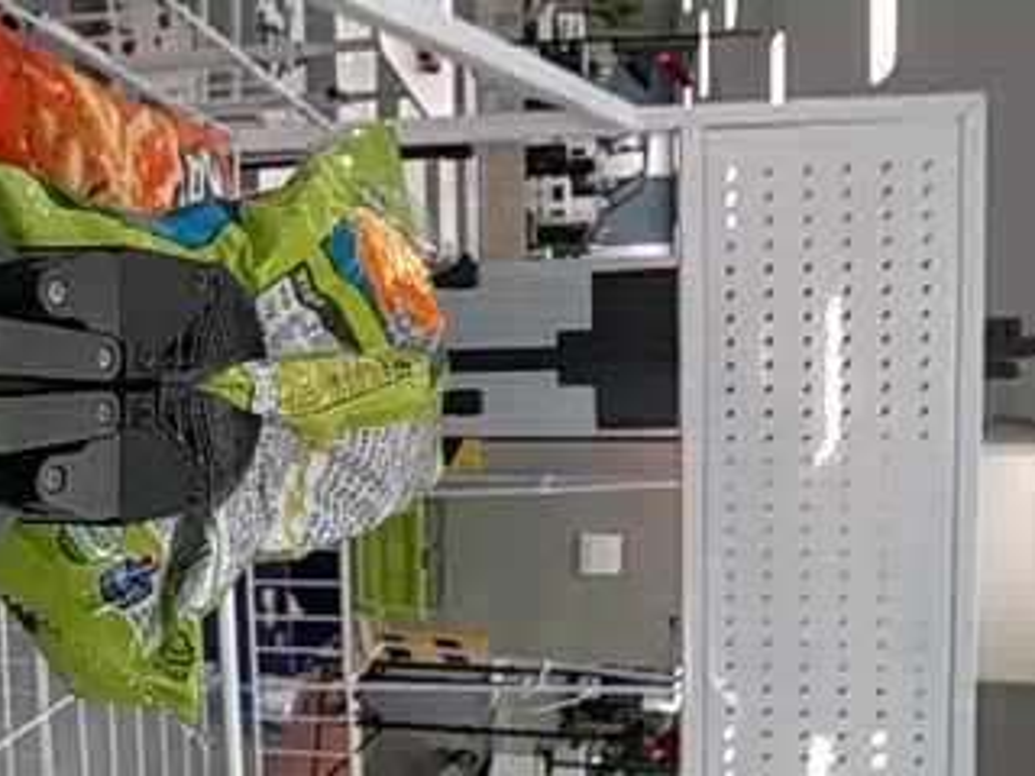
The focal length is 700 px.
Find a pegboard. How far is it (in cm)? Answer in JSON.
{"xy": [832, 321], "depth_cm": 45.6}
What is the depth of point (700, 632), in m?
0.489
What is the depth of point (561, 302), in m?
2.222
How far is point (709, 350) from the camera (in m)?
0.467
